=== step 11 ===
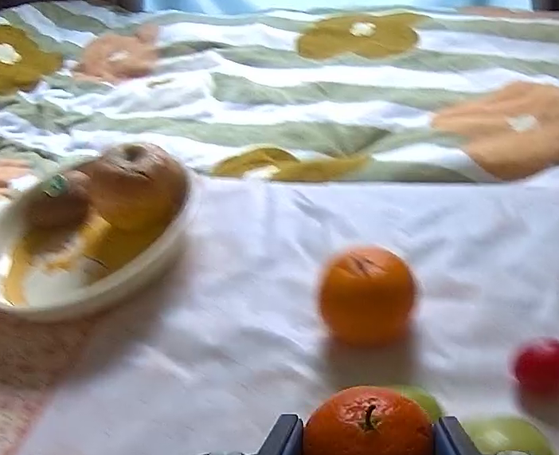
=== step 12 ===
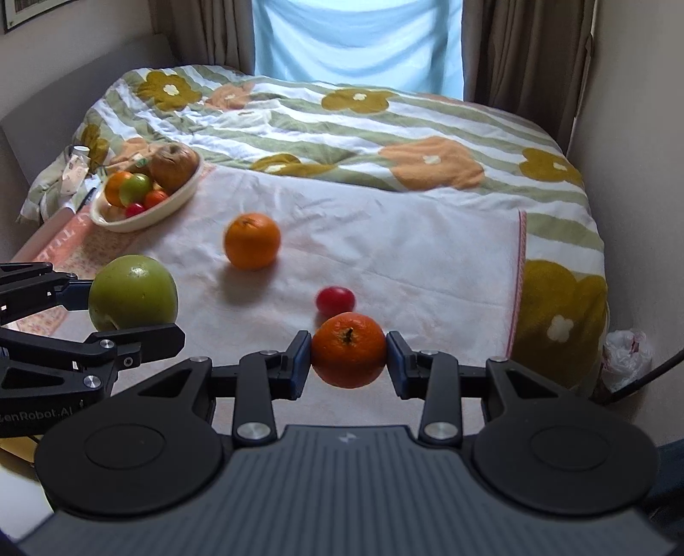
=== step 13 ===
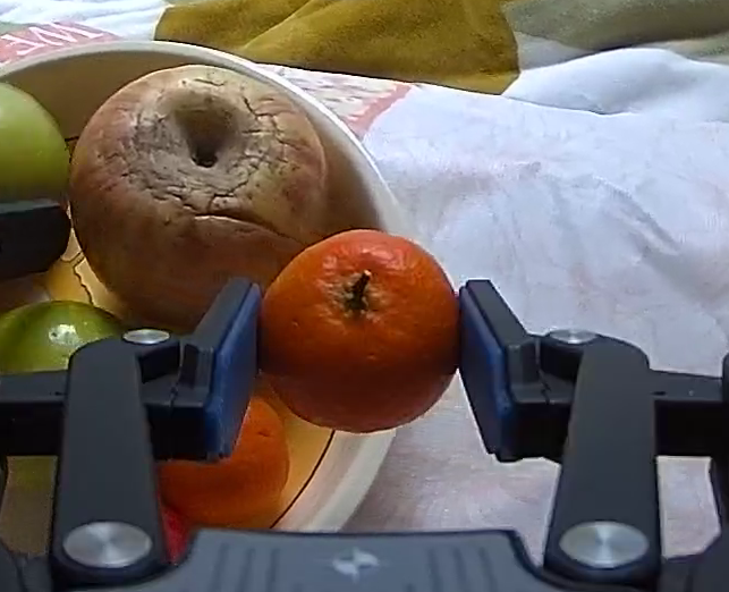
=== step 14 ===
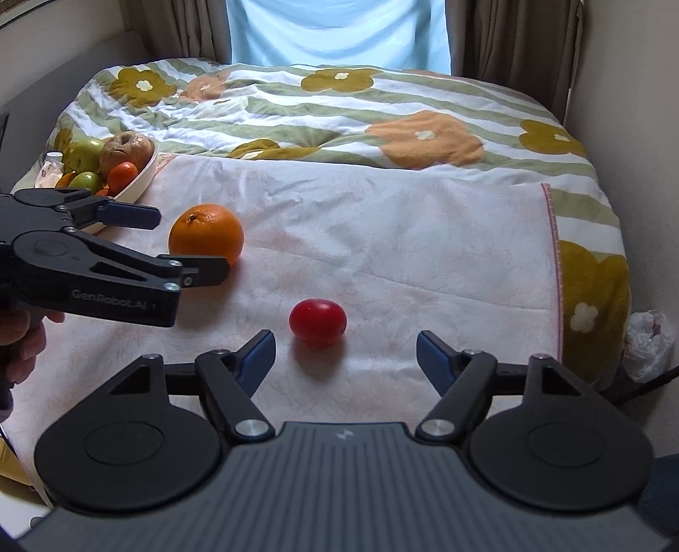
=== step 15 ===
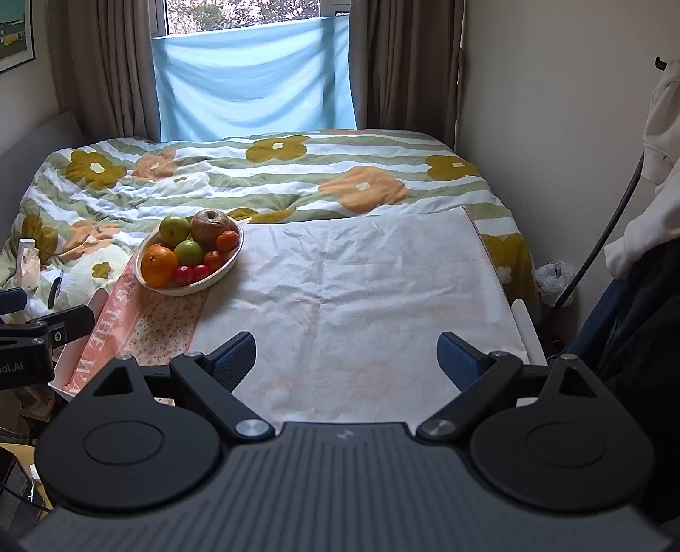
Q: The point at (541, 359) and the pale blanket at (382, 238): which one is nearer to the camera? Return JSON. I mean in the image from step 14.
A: {"answer": "point at (541, 359)"}
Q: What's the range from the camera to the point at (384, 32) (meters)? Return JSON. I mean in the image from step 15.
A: {"answer_m": 1.236}
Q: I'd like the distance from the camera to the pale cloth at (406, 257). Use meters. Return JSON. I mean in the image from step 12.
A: {"answer_m": 0.329}
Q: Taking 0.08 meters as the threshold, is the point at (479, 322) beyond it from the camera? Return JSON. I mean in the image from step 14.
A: {"answer": true}
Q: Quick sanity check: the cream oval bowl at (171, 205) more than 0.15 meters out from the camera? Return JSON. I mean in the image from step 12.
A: {"answer": true}
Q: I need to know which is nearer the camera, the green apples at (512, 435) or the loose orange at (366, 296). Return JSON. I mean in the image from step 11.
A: {"answer": "green apples"}
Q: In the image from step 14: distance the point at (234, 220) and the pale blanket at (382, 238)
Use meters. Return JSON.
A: {"answer_m": 0.116}
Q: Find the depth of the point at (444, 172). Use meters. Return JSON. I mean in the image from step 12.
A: {"answer_m": 0.763}
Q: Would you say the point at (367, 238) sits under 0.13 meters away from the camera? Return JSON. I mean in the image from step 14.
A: {"answer": false}
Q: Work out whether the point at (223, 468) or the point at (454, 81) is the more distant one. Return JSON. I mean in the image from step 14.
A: {"answer": "point at (454, 81)"}
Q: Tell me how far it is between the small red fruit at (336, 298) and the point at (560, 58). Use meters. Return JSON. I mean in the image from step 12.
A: {"answer_m": 1.408}
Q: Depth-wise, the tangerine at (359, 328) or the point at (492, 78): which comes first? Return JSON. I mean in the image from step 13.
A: {"answer": "tangerine at (359, 328)"}
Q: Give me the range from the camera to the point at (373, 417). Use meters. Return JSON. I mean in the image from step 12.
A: {"answer_m": 0.221}
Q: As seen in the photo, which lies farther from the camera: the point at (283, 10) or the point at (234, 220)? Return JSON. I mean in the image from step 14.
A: {"answer": "point at (283, 10)"}
